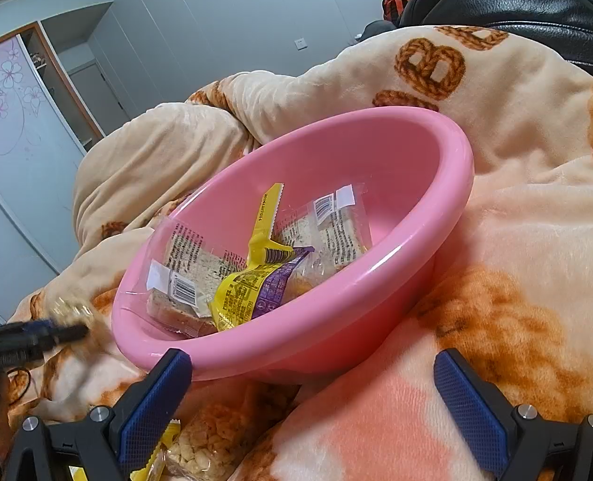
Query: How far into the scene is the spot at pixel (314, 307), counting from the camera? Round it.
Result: 10 cm
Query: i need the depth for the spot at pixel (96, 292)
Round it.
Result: 28 cm
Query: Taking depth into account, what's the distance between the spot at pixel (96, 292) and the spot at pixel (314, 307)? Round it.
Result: 31 cm
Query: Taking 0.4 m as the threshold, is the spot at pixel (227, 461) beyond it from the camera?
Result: no
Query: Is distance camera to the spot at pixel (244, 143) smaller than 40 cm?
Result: no
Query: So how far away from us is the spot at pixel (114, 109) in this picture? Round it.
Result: 231 cm
